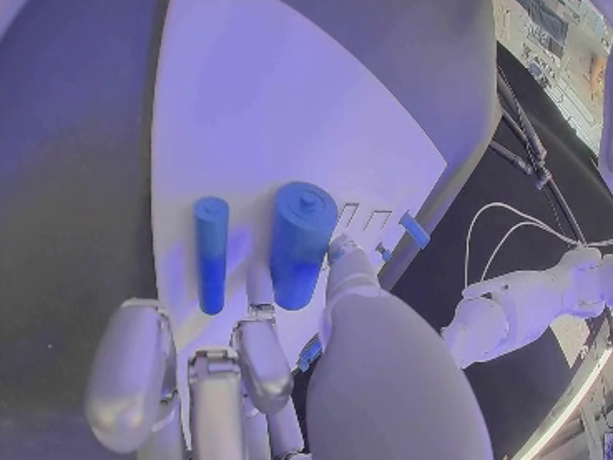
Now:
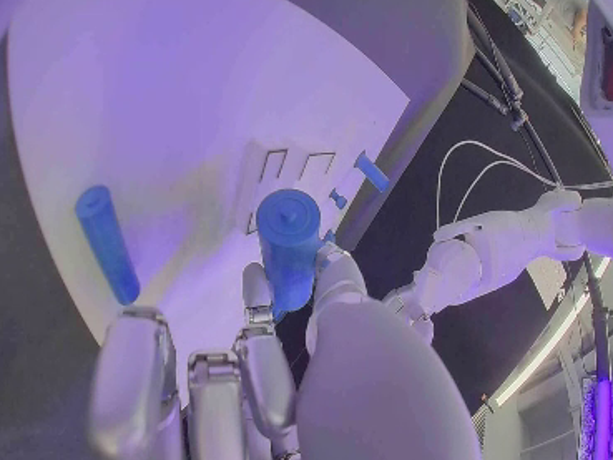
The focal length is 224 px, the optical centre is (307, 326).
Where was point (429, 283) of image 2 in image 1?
[457, 338]
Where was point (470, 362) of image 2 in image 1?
[493, 423]
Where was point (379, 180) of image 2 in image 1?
[418, 234]
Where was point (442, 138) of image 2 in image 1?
[472, 200]
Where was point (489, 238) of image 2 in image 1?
[514, 296]
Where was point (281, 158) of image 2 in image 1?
[352, 211]
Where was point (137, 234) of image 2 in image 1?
[229, 251]
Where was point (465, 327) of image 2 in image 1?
[489, 387]
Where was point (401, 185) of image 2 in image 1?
[432, 243]
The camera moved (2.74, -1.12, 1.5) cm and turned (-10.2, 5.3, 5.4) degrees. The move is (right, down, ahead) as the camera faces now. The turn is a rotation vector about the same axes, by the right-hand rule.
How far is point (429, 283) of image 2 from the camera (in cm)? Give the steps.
Same point in image 1: (457, 338)
Lens distortion: too large to triangulate
Depth by eye ≈ 32.0 cm
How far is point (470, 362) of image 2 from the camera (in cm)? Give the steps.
Same point in image 1: (493, 423)
Lens distortion: too large to triangulate
Depth by eye ≈ 93.9 cm
